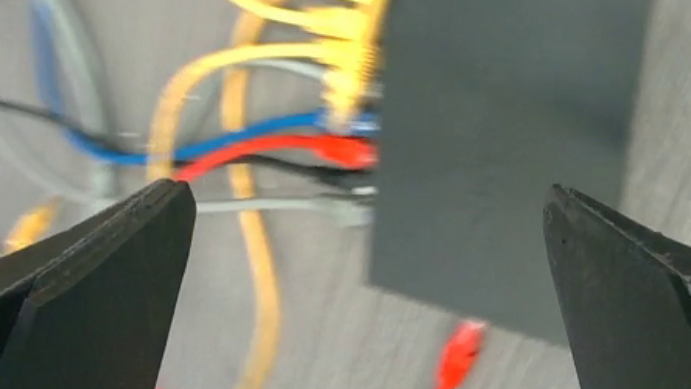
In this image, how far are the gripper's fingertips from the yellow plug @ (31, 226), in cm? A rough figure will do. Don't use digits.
Forty-three centimetres
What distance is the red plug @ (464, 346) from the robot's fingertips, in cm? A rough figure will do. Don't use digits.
Seventeen centimetres
